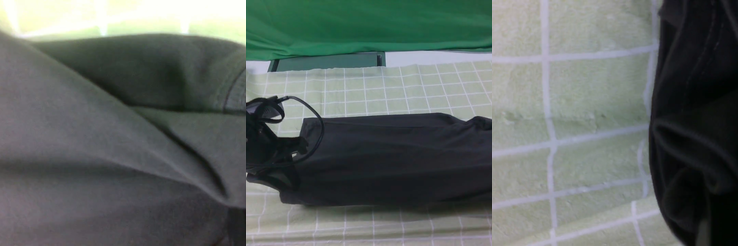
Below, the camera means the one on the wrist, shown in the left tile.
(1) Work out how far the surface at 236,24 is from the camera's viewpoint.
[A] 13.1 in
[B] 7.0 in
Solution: B
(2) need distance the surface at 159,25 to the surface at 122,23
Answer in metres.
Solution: 0.021 m
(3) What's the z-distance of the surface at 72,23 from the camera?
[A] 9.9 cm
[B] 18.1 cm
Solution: B
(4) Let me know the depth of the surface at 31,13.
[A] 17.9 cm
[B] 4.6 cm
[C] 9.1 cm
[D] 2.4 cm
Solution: A
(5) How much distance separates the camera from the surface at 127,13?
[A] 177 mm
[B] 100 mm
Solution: A
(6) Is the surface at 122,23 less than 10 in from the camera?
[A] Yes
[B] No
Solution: A
